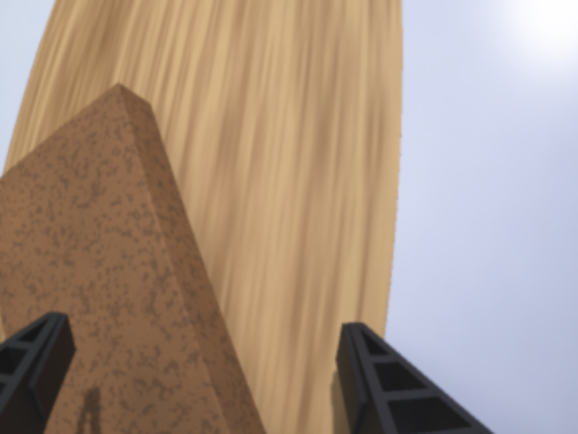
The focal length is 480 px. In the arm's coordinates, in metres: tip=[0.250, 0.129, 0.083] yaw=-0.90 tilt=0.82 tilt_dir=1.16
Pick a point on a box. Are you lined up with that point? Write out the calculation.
Box: at (123, 305)
Spot straight below the gripper: (252, 339)
Error right in the image ≈ -0.035 m
Error up in the image ≈ 0.010 m
Image right, in the arm's axes = (cos(yaw), sin(yaw)) = (cos(-0.90), sin(-0.90)) = (0.622, -0.783)
Image up, in the arm's axes = (-sin(yaw), cos(yaw)) = (0.783, 0.622)
Move = error right · image right + error up · image up = -0.035 · (0.622, -0.783) + 0.010 · (0.783, 0.622) = (-0.014, 0.034) m
New position = tip + move = (0.250, 0.129) + (-0.014, 0.034) = (0.236, 0.163) m
Length of the move = √((-0.014)² + 0.034²) = 0.037 m
Lined up (within 0.02 m)? 0.037 ≥ 0.02, so no
